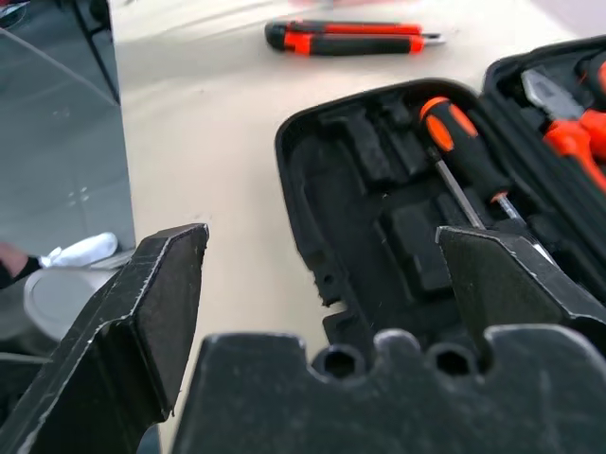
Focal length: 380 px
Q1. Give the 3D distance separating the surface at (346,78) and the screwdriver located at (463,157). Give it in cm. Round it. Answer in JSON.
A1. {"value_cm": 12}

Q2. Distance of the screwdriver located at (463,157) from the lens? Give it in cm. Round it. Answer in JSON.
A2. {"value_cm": 22}

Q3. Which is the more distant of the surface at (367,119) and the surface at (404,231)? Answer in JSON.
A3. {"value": "surface at (367,119)"}

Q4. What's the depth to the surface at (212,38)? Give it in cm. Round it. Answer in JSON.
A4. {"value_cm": 35}

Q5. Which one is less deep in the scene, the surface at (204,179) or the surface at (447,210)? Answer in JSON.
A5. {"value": "surface at (447,210)"}

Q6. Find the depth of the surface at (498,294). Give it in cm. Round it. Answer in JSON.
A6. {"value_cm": 8}

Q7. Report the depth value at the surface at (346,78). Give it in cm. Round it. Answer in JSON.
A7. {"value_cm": 30}

